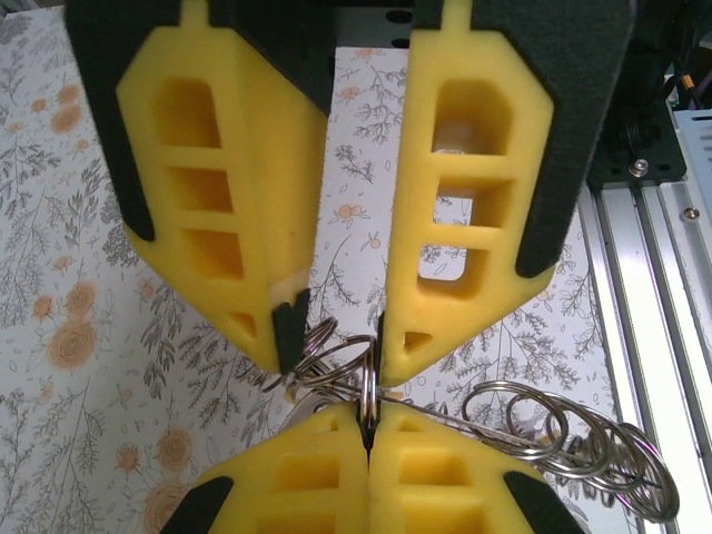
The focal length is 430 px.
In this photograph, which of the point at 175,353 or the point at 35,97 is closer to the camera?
the point at 175,353

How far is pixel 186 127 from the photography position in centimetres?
6.9

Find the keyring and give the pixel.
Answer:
(366,384)

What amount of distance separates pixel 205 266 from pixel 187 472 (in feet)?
0.987

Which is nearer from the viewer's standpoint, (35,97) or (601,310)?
(601,310)

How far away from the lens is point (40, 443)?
0.346m

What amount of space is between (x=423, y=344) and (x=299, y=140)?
0.045m

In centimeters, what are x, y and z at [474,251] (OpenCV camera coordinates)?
(1.8, -0.3, 7.0)

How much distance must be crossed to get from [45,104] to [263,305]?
1.992 feet

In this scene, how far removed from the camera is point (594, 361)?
29.9cm

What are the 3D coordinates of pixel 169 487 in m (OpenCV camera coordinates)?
(-0.139, 0.161, 0.315)

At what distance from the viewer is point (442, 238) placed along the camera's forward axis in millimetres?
65

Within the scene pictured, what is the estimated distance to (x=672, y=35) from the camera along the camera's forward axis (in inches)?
11.31

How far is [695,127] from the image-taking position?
1.170ft

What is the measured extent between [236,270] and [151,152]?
0.081 feet

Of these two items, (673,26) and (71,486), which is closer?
(673,26)

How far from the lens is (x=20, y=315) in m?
0.399

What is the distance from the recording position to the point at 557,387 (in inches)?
11.66
